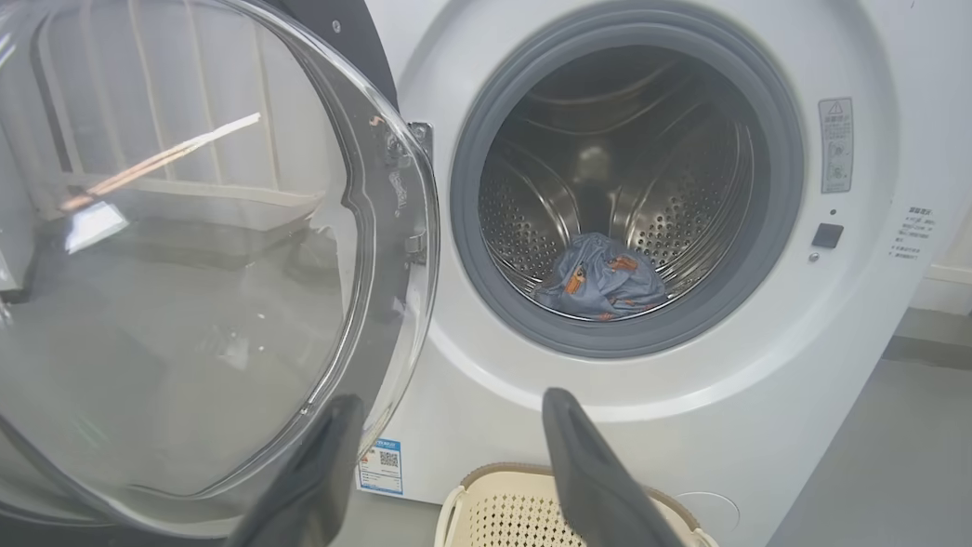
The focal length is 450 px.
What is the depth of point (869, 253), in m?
0.391
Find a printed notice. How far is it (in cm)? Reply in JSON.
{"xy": [834, 108], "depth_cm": 35.7}
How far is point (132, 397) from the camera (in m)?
0.230
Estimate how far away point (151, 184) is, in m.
0.215
